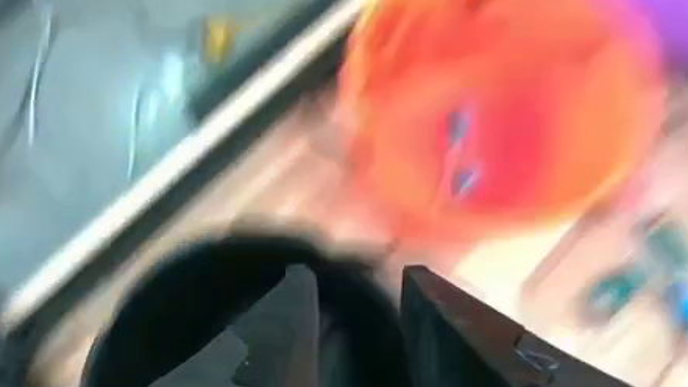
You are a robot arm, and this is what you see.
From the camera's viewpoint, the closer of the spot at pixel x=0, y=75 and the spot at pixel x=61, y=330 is the spot at pixel x=61, y=330.
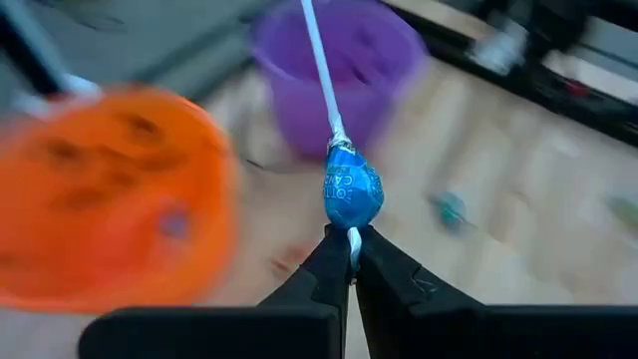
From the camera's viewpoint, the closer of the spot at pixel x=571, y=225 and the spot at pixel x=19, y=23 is the spot at pixel x=571, y=225.
